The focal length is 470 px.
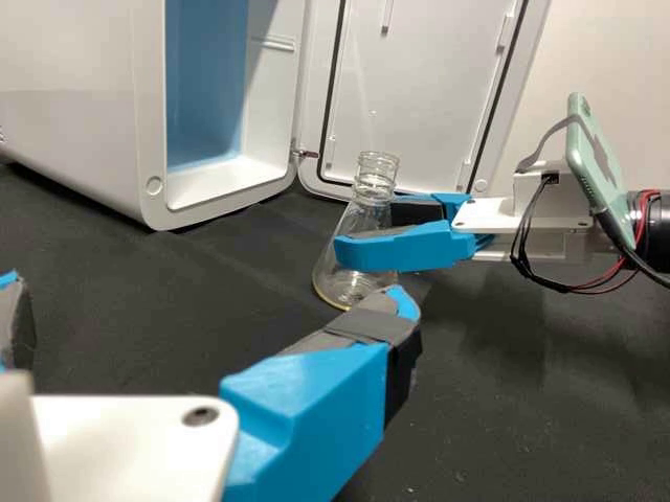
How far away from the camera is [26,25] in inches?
17.82

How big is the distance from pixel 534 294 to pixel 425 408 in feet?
0.786

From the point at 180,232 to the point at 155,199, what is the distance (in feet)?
0.163

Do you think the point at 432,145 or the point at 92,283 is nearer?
the point at 92,283

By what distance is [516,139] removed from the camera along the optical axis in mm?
734

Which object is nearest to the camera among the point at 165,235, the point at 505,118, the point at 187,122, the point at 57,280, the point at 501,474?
the point at 501,474

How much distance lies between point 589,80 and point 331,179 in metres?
0.393

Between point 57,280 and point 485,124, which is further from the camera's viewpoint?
point 485,124

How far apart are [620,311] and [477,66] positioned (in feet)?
1.055

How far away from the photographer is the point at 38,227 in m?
0.452

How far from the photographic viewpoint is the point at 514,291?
19.50 inches

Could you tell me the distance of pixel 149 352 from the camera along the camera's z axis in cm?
32.2

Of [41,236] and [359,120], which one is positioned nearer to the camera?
[41,236]

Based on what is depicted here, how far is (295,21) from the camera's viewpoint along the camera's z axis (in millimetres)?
566

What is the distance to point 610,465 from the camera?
300 millimetres

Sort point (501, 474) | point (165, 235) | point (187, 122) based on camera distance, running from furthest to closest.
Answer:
point (187, 122) > point (165, 235) > point (501, 474)

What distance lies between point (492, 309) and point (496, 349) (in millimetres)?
68

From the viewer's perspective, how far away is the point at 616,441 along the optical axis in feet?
1.049

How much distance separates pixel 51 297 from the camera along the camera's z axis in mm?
359

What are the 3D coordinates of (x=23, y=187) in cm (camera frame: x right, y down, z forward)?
(-34.2, -7.2, 52.7)

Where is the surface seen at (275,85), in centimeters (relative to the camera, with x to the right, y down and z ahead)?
(-7.3, -21.6, 60.6)

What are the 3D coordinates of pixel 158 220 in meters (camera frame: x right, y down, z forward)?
(-0.172, -0.032, 0.464)

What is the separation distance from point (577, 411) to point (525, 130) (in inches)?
19.83
